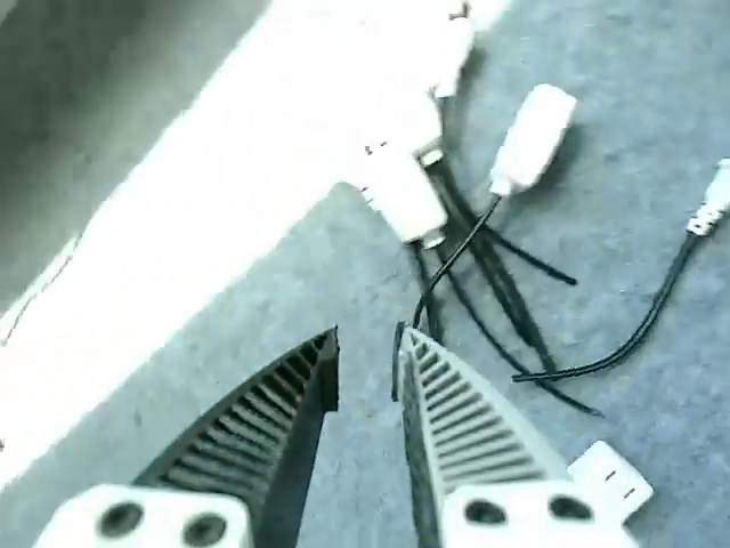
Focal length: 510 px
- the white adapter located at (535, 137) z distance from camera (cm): 25
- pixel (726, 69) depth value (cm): 25
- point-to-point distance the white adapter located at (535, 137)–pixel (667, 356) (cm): 13
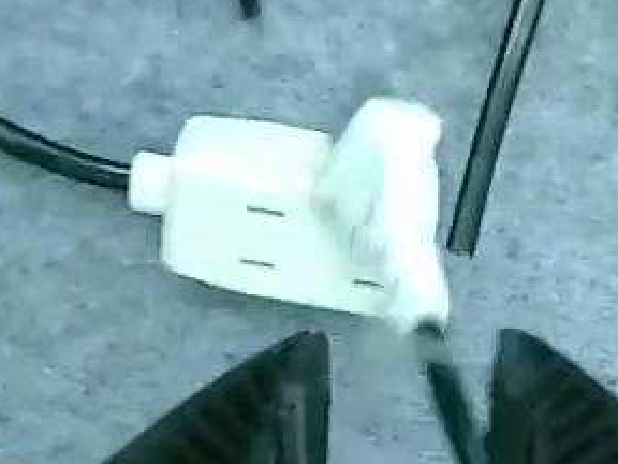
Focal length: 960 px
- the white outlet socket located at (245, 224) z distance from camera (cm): 18
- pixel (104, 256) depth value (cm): 21
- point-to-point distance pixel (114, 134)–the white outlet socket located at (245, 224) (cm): 3
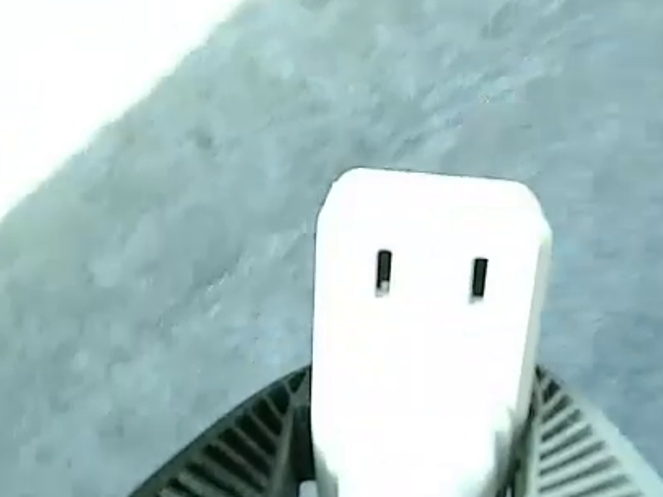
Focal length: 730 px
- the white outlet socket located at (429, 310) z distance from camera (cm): 10
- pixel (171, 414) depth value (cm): 27
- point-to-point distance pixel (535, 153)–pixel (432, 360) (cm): 13
